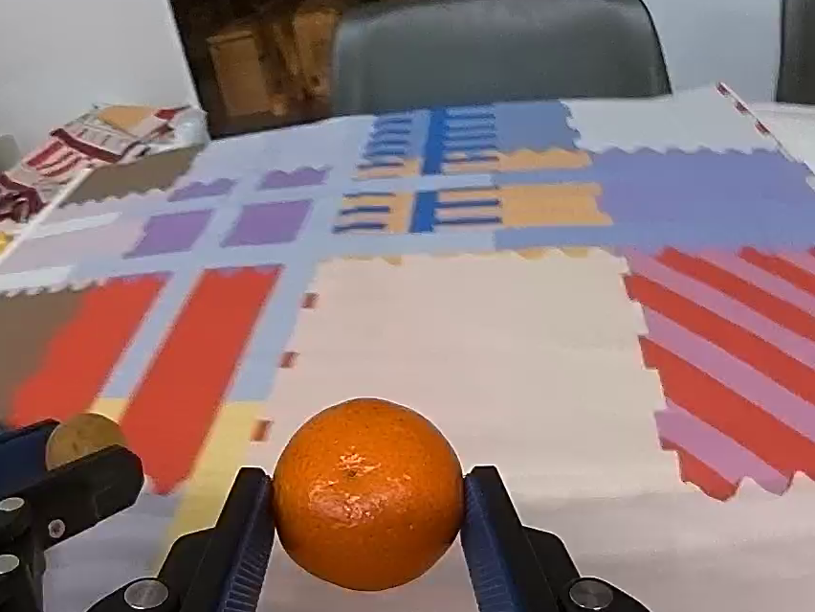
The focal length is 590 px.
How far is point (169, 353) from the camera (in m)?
0.34
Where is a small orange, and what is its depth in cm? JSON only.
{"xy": [365, 479], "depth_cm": 10.6}
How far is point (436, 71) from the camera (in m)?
0.58
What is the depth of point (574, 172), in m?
0.42
